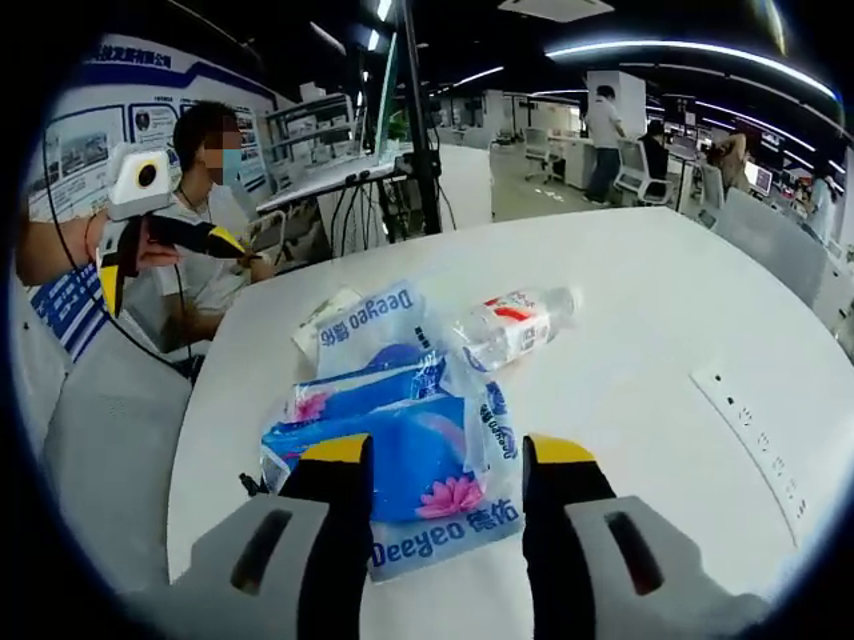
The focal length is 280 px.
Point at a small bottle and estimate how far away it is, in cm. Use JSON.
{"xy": [505, 327], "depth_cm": 23.1}
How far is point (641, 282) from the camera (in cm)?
34.8
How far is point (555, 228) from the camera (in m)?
0.515
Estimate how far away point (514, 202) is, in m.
3.020
